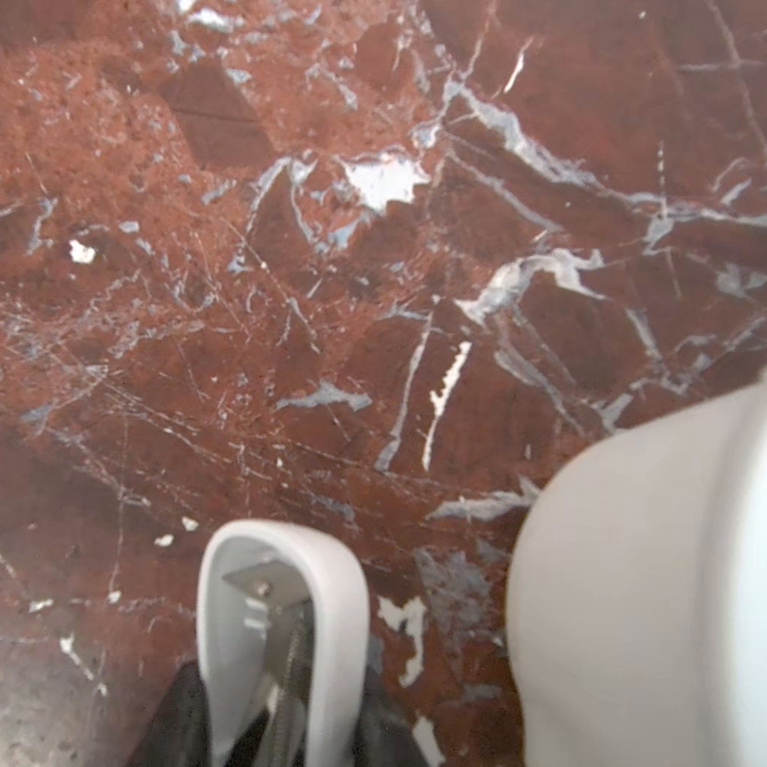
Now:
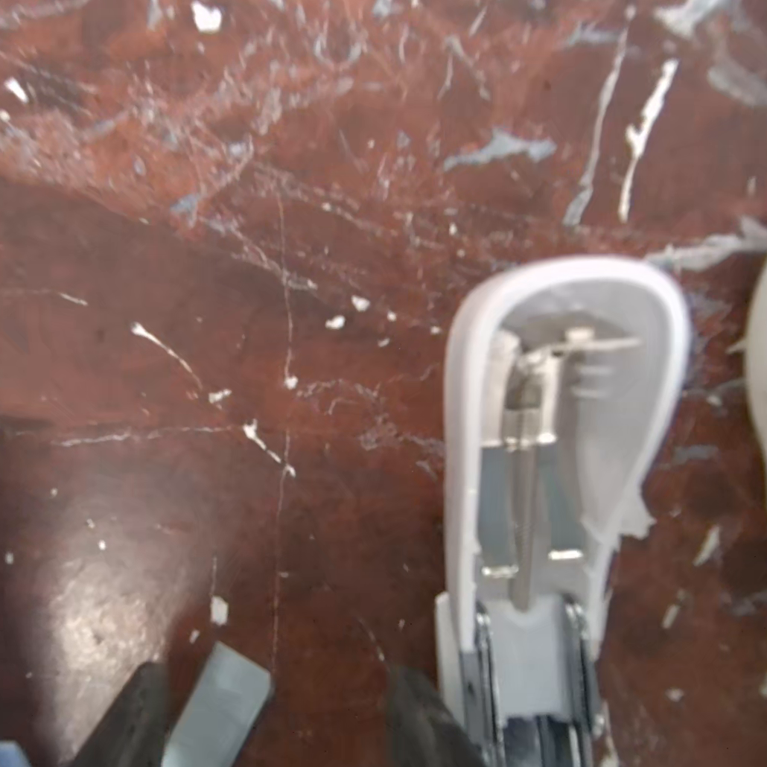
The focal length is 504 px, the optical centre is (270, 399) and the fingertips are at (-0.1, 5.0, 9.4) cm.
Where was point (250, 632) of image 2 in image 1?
out of view
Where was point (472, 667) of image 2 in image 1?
out of view
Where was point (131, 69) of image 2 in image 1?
[4, 286]
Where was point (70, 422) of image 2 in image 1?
out of view
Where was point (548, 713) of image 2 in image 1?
out of view
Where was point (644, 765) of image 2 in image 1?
out of view
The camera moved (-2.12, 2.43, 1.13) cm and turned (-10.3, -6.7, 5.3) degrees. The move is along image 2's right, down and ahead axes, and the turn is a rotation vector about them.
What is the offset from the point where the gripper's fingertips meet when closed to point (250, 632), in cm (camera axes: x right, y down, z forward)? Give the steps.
In image 1: out of view, so can't triangulate
Depth by eye ≈ 10.1 cm
Right of the camera ≈ -0.4 cm
Down from the camera ≈ 4.4 cm
Offset = (right, down, depth) - fingertips = (-0.4, 4.4, 10.1) - (-0.1, 5.0, 9.4) = (-0.3, -0.6, 0.7) cm
Between the fingers? maybe
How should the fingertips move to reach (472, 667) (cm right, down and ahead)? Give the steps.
In image 1: out of view, so can't triangulate
Depth by eye ≈ 8.8 cm
Right of the camera ≈ 3.5 cm
Down from the camera ≈ 4.4 cm
Offset = (right, down, depth) - fingertips = (3.5, 4.4, 8.8) - (-0.1, 5.0, 9.4) = (3.6, -0.6, -0.6) cm
Between the fingers? maybe
